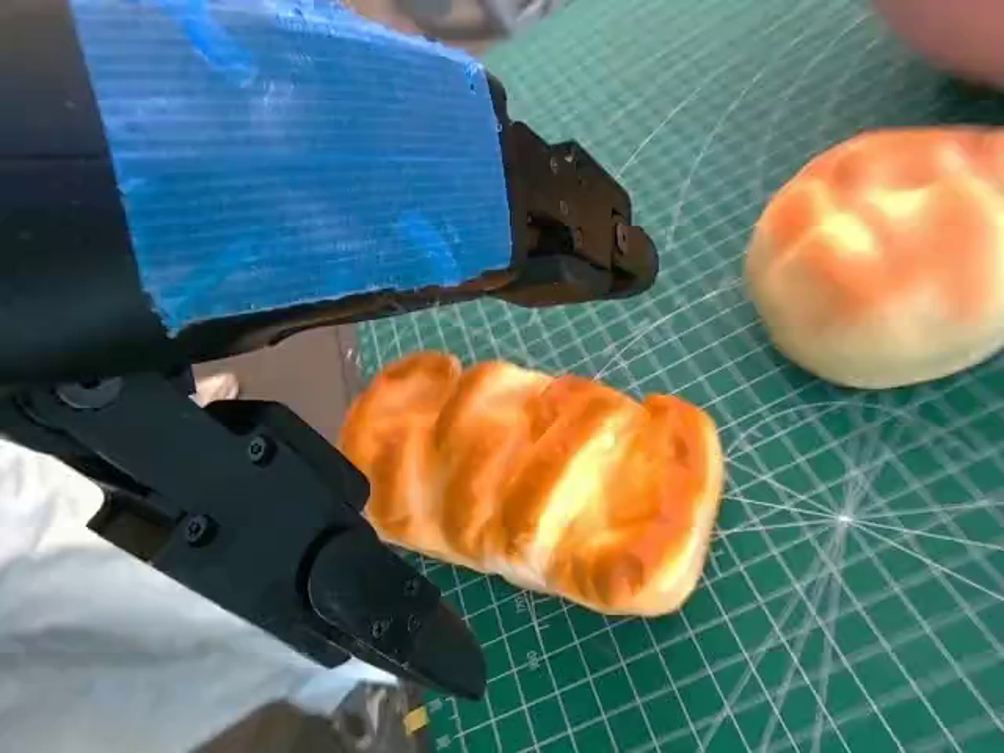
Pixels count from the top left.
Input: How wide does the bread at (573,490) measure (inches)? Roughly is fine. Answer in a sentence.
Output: The estimated width of the bread at (573,490) is 2 inches.
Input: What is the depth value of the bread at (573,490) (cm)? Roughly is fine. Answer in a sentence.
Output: Measured from the camera, the bread at (573,490) is 14 centimeters away.
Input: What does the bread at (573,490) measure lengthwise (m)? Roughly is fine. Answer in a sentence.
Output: Tip to tip, the bread at (573,490) measures about 0.10 meters.
